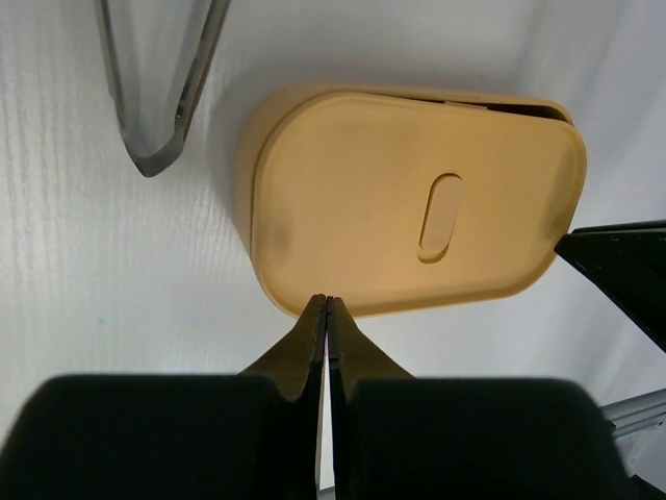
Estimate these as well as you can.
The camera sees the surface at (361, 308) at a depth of 20.3 cm.
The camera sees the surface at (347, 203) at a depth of 17.2 cm.
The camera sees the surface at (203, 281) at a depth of 21.8 cm.
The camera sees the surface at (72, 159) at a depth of 16.7 cm.
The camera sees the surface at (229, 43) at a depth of 17.1 cm.
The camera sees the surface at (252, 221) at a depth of 16.4 cm.
